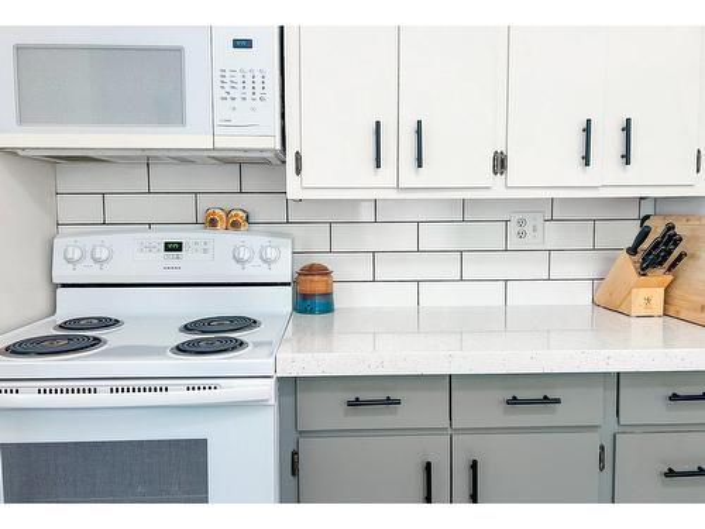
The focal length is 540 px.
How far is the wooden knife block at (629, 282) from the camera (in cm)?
171.8
